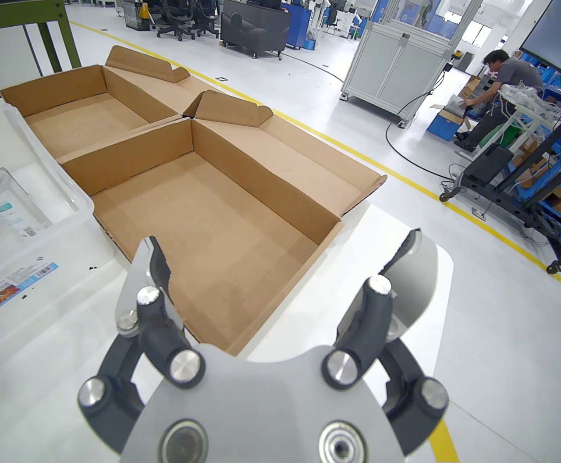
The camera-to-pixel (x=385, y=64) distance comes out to two hundred seventeen centimetres.
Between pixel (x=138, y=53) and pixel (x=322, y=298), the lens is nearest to pixel (x=322, y=298).
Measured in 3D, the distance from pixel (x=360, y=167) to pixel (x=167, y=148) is forty-one centimetres.
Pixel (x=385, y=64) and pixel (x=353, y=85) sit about forty centimetres from each other.
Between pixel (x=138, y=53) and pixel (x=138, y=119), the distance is twenty-three centimetres.
